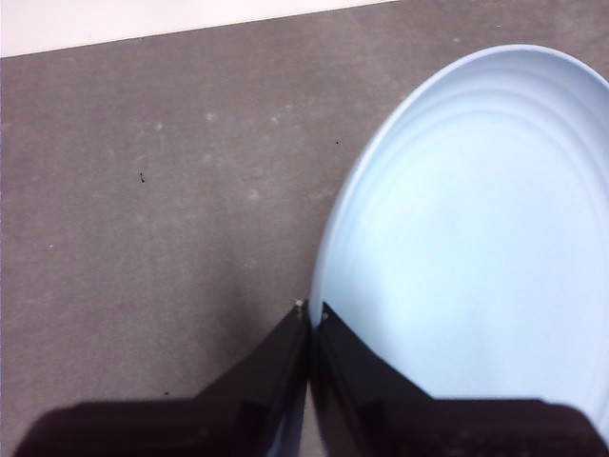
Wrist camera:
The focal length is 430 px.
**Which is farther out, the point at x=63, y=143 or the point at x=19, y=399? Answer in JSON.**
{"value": "point at x=63, y=143"}

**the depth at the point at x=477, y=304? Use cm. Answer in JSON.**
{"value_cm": 17.8}

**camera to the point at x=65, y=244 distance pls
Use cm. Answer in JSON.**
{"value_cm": 44.5}

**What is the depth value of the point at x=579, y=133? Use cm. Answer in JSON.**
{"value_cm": 19.0}

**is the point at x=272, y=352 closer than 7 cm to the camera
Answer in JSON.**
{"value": false}

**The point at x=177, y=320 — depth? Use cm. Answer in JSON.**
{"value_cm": 40.3}

